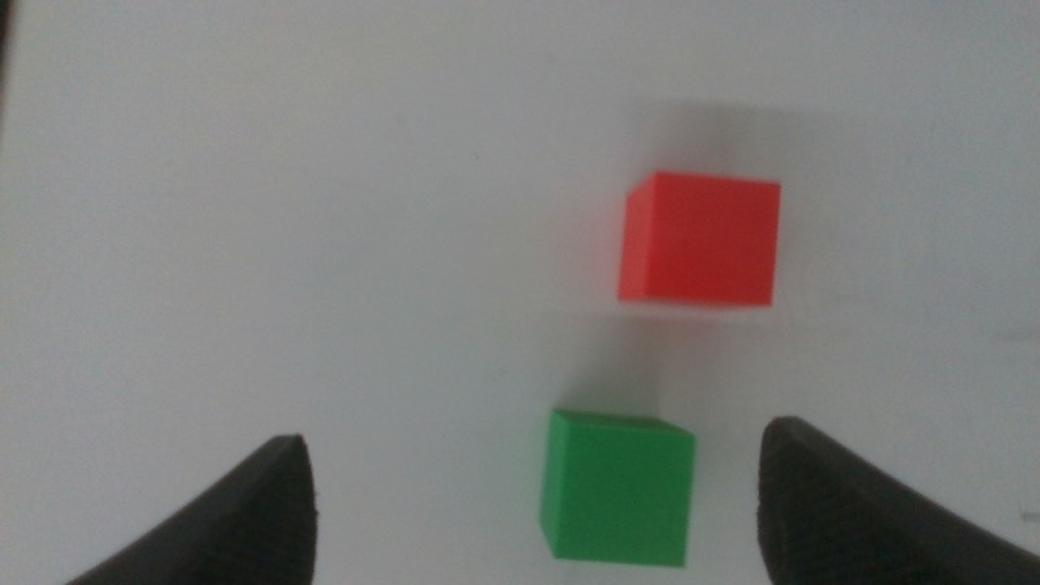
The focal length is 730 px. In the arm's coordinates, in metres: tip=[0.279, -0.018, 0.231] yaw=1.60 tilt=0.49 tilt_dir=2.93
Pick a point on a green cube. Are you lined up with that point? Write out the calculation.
Green cube: at (618, 486)
Going straight down, the gripper lands at: (476, 415)
Error right in the picture ≈ 0.049 m
Error up in the picture ≈ -0.025 m
Picture right, in the arm's axes = (cos(yaw), sin(yaw)) = (cos(1.60), sin(1.60)) = (-0.029, 1.000)
Picture up, in the arm's axes = (-sin(yaw), cos(yaw)) = (-1.000, -0.029)
Move = error right · picture right + error up · picture up = 0.049 · (-0.029, 1.000) + (-0.025) · (-1.000, -0.029) = (0.024, 0.050) m
Target = tip + move = (0.279, -0.018) + (0.024, 0.050) = (0.303, 0.032) m
Length of the move = √(0.024² + 0.050²) = 0.055 m
Lined up (within 0.02 m)? 0.055 ≥ 0.02, so no
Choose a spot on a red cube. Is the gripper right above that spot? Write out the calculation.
Red cube: at (699, 238)
Going straight down, the gripper lands at: (476, 415)
Error right in the picture ≈ 0.084 m
Error up in the picture ≈ 0.067 m
Picture right, in the arm's axes = (cos(yaw), sin(yaw)) = (cos(1.60), sin(1.60)) = (-0.029, 1.000)
Picture up, in the arm's axes = (-sin(yaw), cos(yaw)) = (-1.000, -0.029)
Move = error right · picture right + error up · picture up = 0.084 · (-0.029, 1.000) + 0.067 · (-1.000, -0.029) = (-0.069, 0.082) m
Target = tip + move = (0.279, -0.018) + (-0.069, 0.082) = (0.210, 0.064) m
Length of the move = √((-0.069)² + 0.082²) = 0.107 m
Lined up (within 0.02 m)? 0.107 ≥ 0.02, so no
